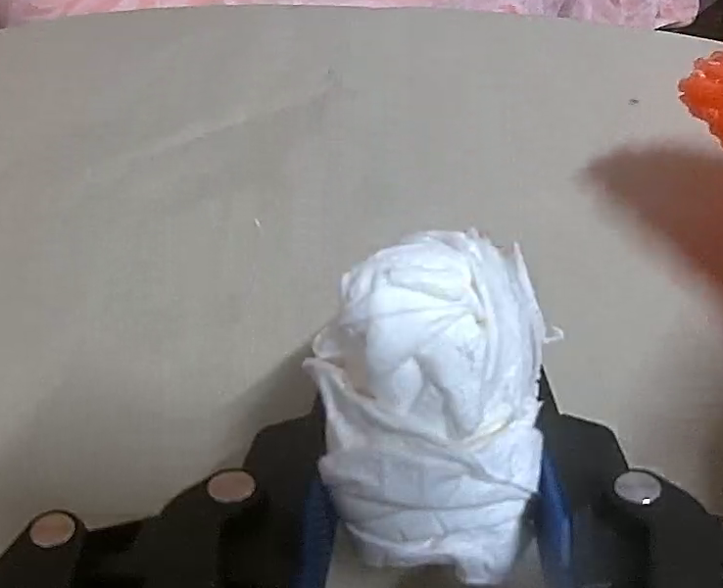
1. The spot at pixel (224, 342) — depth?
16.9 centimetres
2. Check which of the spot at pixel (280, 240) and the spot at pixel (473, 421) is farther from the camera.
The spot at pixel (280, 240)
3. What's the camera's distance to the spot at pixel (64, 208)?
20.5 centimetres
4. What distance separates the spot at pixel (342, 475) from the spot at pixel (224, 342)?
9.2 centimetres
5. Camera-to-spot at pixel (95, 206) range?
20.5 centimetres
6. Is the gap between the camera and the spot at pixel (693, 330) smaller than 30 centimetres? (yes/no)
Yes
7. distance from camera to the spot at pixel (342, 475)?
8.5 centimetres
